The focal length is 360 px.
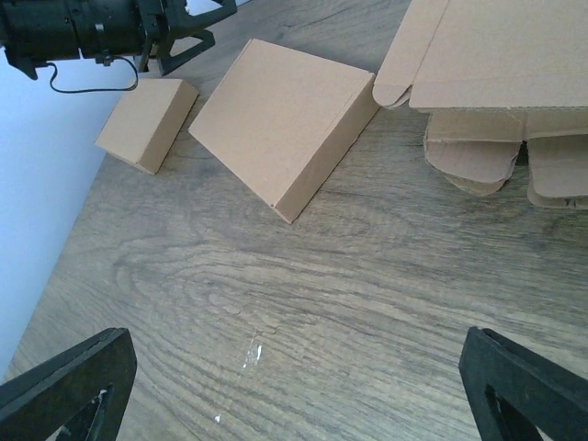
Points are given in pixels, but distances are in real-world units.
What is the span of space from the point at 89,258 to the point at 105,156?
21.1 cm

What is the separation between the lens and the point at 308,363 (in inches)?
10.06

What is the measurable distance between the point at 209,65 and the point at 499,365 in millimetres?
549

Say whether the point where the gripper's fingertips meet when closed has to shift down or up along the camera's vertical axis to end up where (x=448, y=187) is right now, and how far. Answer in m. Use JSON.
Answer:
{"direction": "up", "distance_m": 0.056}

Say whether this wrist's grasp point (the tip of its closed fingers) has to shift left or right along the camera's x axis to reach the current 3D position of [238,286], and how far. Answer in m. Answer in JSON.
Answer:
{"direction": "left", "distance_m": 0.051}

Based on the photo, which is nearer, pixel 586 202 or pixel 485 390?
pixel 485 390

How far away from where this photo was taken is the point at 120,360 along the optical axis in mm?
87

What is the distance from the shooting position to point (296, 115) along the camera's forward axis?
0.316 metres

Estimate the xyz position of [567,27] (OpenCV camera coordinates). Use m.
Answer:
(0.154, -0.108, 0.199)

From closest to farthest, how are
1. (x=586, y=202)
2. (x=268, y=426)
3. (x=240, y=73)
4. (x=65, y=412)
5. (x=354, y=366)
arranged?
(x=65, y=412), (x=586, y=202), (x=354, y=366), (x=268, y=426), (x=240, y=73)

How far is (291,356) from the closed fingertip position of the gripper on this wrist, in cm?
18.4

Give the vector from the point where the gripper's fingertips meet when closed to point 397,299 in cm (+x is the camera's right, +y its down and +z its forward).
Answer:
(6.7, 1.7, 13.9)

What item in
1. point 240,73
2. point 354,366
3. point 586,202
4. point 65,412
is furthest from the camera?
point 240,73

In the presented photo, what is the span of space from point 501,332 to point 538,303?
0.080 feet

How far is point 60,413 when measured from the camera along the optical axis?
6.6 cm

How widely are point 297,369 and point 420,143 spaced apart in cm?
18.9

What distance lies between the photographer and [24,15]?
0.302 m

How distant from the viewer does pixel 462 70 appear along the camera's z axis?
0.762ft

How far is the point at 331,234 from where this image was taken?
284 millimetres

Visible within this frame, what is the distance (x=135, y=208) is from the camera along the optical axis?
19.85 inches

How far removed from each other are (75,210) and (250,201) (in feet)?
1.631

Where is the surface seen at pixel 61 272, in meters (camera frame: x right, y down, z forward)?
(-0.379, 0.085, 0.582)

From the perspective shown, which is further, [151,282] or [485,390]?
[151,282]

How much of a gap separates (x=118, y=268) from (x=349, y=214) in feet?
1.125

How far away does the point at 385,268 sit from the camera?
0.809 feet

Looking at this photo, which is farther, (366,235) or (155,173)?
(155,173)

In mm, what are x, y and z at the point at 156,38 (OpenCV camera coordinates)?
(-129, -174, 339)
